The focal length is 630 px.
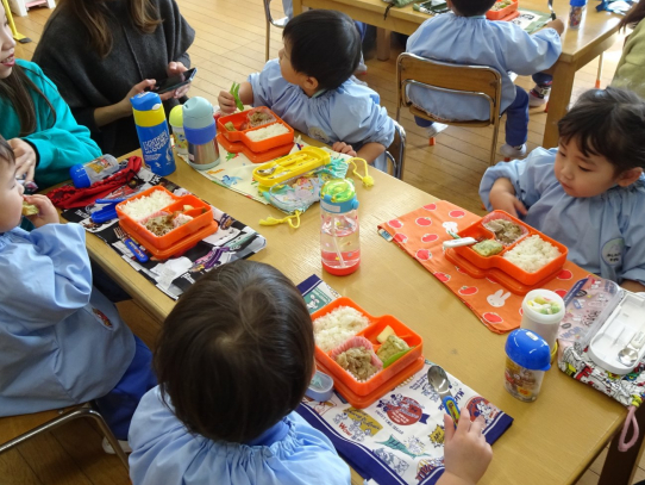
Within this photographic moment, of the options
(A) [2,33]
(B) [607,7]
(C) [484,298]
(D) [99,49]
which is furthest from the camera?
(B) [607,7]

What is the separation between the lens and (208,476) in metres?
0.92

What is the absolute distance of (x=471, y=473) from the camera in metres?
1.01

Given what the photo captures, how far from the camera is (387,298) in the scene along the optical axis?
1.40m

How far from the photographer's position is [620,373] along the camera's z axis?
46.8 inches

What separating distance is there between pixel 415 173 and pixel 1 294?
2.26 meters

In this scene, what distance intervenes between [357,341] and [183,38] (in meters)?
1.75

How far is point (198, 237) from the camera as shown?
1.54 m

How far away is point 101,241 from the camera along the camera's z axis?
5.19ft

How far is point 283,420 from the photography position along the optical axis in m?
0.99

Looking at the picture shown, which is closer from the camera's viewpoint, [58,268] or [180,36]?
[58,268]

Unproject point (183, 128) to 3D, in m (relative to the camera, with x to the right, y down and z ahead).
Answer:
(-0.40, -0.33, 1.79)

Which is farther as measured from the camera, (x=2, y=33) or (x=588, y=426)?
(x=2, y=33)

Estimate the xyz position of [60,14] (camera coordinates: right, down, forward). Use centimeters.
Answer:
(-91, -79, 214)

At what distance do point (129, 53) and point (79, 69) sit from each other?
0.21 meters

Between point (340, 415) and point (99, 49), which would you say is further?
point (99, 49)

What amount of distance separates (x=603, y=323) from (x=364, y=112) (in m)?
1.02

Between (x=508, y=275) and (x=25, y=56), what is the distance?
4321mm

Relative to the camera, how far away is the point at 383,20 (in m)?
3.02

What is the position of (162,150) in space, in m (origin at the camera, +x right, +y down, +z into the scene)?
(-0.45, -0.26, 1.77)

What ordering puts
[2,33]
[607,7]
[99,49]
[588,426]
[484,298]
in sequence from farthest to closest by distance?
[607,7] > [99,49] > [2,33] > [484,298] > [588,426]

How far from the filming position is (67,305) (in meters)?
1.39

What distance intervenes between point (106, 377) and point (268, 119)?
89 cm
